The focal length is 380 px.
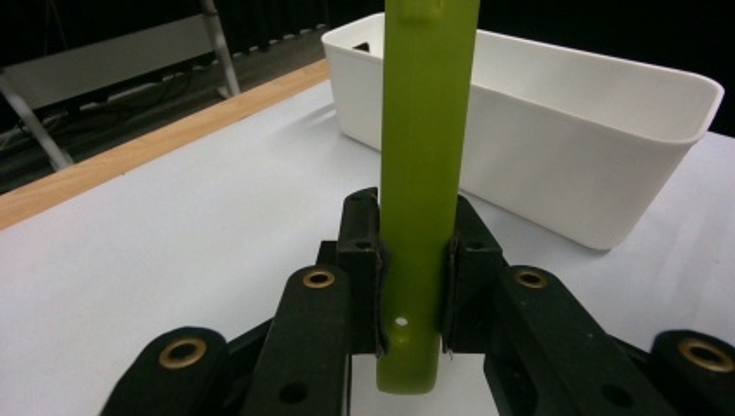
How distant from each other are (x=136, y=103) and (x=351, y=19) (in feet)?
3.85

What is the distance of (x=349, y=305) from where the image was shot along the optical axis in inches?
2.61

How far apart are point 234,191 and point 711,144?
43.5 centimetres

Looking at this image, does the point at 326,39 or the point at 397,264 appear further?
the point at 326,39

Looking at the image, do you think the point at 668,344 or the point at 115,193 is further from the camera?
the point at 115,193

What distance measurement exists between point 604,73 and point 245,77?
2.07 m

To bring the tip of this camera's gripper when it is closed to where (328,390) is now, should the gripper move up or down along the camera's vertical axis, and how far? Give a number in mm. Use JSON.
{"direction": "down", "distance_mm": 16}

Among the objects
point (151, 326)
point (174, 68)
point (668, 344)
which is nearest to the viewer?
point (668, 344)

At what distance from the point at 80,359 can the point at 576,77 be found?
386 millimetres

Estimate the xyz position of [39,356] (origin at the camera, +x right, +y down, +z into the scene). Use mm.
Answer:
(-194, 87, 221)

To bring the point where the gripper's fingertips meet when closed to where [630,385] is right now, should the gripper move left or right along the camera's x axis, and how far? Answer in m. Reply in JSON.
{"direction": "right", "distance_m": 0.025}

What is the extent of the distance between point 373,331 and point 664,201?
0.31m

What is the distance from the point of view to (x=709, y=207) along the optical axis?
287mm

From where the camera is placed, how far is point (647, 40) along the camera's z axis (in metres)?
0.64

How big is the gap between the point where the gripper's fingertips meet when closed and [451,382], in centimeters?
12.6

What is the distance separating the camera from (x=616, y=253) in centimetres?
25.8

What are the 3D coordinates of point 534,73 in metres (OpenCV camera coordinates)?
(0.137, -0.111, 0.308)

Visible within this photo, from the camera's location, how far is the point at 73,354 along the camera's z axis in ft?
0.72

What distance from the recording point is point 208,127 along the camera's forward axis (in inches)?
17.47

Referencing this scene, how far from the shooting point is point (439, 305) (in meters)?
0.09

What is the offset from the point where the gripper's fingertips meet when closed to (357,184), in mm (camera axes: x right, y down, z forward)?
(-18, -28, 212)

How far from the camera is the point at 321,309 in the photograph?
64mm

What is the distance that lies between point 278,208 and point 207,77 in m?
2.04

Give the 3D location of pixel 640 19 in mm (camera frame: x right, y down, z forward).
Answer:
(459, -318, 628)

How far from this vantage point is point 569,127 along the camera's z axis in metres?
0.22

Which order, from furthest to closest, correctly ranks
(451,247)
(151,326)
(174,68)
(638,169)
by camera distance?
(174,68)
(151,326)
(638,169)
(451,247)
